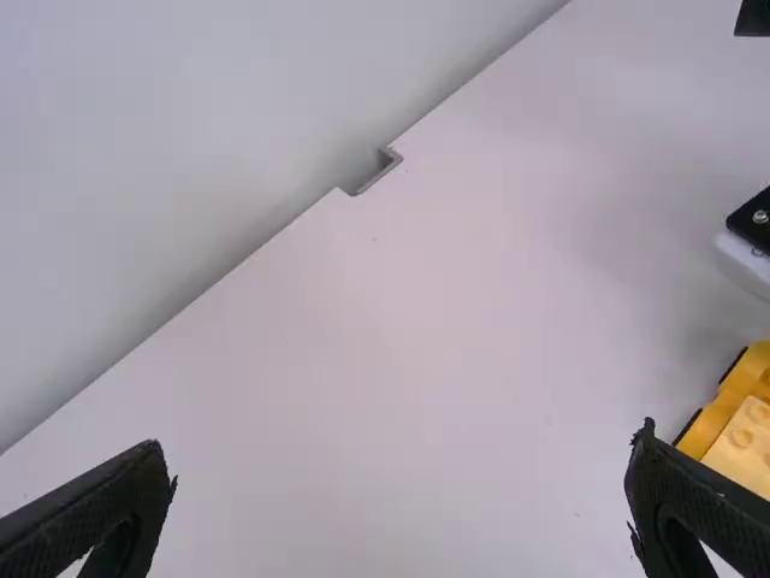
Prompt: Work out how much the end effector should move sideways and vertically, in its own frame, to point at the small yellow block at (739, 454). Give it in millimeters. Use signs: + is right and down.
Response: (165, 96)

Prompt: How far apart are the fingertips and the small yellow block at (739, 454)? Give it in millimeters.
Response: 214

